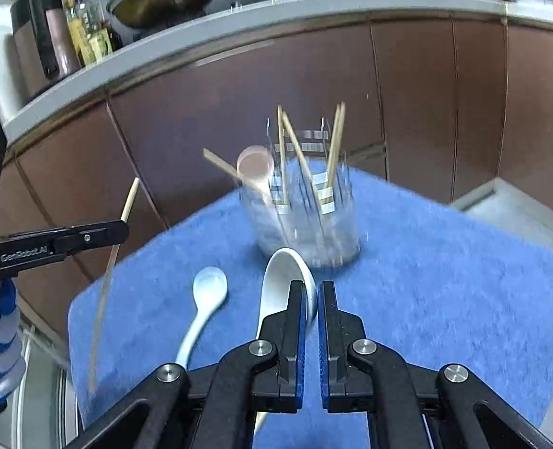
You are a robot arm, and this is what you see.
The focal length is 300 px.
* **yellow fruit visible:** false
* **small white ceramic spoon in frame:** true
